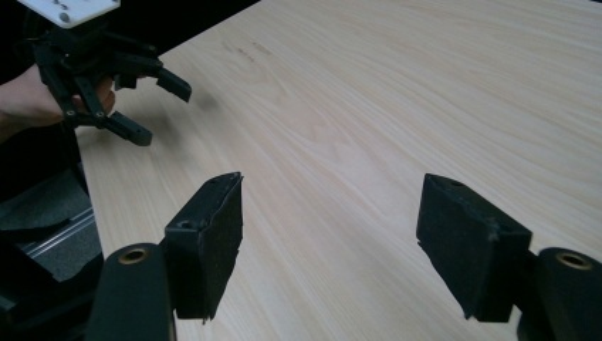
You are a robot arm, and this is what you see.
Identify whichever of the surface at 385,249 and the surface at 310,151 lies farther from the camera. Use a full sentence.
Ranking the surface at 385,249 and the surface at 310,151 by depth, the farther comes out as the surface at 310,151.

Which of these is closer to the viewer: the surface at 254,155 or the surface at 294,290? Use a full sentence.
Of the surface at 254,155 and the surface at 294,290, the lower depth value goes to the surface at 294,290.

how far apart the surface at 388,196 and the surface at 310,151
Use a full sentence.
The straight-line distance between the surface at 388,196 and the surface at 310,151 is 9 centimetres.

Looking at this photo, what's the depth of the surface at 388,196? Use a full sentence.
From the viewpoint of this photo, the surface at 388,196 is 27 centimetres away.

